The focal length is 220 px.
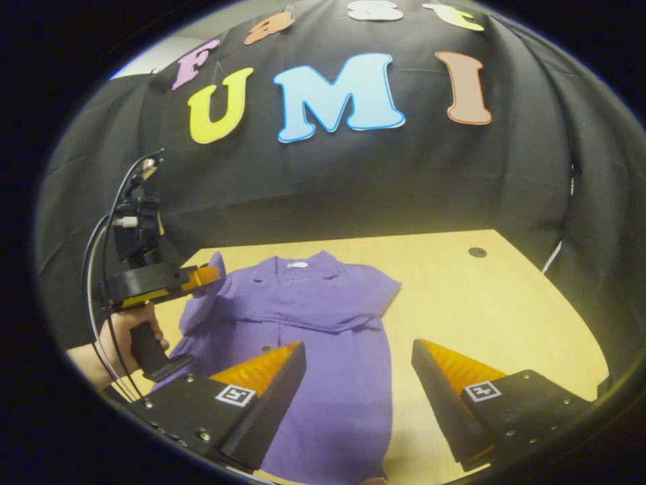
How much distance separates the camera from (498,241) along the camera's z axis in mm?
479

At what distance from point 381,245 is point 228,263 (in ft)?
1.62

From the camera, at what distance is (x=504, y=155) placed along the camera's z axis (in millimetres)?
422

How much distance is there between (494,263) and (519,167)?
0.37 m

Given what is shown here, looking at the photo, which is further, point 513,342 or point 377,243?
point 377,243

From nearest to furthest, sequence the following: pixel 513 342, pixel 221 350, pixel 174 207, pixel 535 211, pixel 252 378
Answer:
pixel 252 378
pixel 513 342
pixel 221 350
pixel 535 211
pixel 174 207

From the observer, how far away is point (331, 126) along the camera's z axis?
50.6 cm

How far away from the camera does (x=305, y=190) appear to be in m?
0.62

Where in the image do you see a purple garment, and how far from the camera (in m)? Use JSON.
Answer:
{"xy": [321, 337], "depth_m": 0.319}

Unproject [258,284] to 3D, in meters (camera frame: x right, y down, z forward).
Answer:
(-0.162, 0.116, 0.514)

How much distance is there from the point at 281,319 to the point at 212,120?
2.448 ft

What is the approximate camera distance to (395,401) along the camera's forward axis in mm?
198

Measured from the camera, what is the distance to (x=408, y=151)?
49.7 cm

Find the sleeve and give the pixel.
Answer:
[210,293]

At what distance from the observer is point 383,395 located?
20.5cm

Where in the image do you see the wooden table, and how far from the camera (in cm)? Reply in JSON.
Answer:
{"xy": [496, 303], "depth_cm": 29.5}

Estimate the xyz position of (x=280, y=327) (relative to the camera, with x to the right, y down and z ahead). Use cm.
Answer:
(-7.9, 16.8, 35.4)

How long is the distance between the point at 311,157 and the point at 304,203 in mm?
156

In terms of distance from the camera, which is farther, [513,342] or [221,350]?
[221,350]

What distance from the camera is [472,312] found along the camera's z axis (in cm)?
30.0
